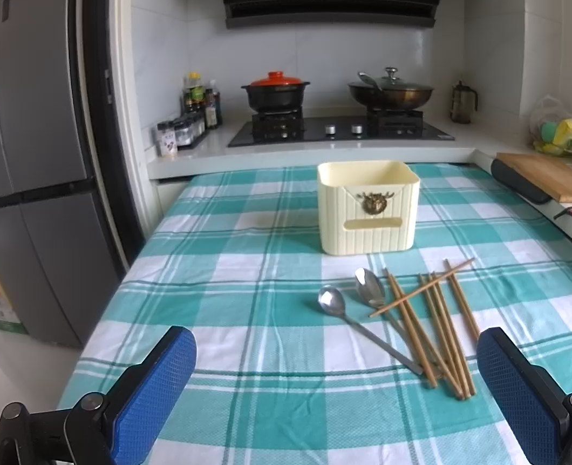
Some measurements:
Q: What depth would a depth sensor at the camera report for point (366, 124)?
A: I'd estimate 1203 mm.
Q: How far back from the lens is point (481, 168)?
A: About 899 mm.
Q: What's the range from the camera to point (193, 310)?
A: Around 463 mm.
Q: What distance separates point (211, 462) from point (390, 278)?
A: Close to 358 mm.
